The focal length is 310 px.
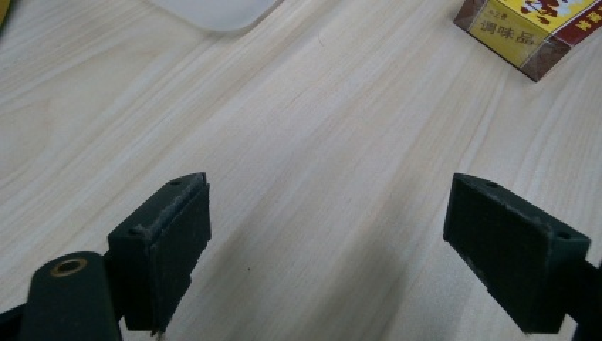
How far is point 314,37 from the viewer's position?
0.171m

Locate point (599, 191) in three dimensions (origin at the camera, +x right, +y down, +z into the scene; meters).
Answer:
(0.133, 0.009, 0.137)

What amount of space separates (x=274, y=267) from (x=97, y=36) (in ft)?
0.501

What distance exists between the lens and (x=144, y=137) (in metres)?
0.137

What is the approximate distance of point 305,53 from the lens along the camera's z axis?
16.5cm

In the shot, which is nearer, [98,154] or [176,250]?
[176,250]

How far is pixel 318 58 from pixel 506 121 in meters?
0.099

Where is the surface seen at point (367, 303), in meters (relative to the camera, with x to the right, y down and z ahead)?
(0.024, 0.048, 0.111)

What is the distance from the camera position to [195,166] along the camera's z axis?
0.432ft

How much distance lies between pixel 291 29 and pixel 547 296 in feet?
0.531

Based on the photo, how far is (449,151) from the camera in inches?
5.61

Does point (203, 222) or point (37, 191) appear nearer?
point (203, 222)

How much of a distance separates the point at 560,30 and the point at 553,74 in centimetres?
2.8

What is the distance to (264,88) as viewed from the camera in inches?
6.01

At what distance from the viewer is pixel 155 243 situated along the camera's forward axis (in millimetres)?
63

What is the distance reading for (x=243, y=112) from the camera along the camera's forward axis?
14.6cm

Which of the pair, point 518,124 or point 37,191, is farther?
point 518,124
